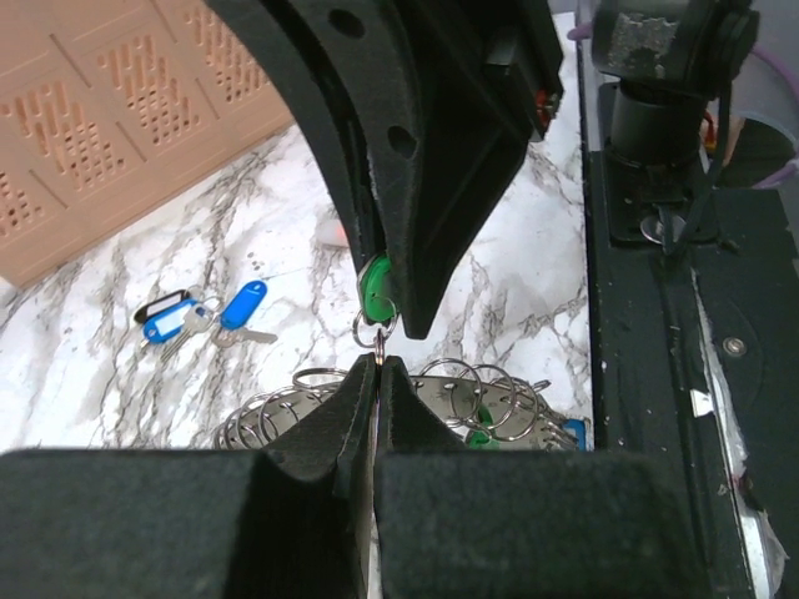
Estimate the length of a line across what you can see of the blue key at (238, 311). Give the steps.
True size ≈ 4.8 cm
Edge pixels: (226, 328), (261, 281)
Apparent size = sqrt((261 - 226)^2 + (328 - 281)^2) = 59 px
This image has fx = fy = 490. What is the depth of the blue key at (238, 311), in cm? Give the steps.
Depth = focal length * true size / apparent size = 490 * 4.8 / 59 = 39.9 cm
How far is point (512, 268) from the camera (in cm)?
35.8
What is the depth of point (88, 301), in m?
0.428
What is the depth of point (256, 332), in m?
0.368
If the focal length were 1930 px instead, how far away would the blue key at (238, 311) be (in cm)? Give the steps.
Depth = focal length * true size / apparent size = 1930 * 4.8 / 59 = 157.0 cm
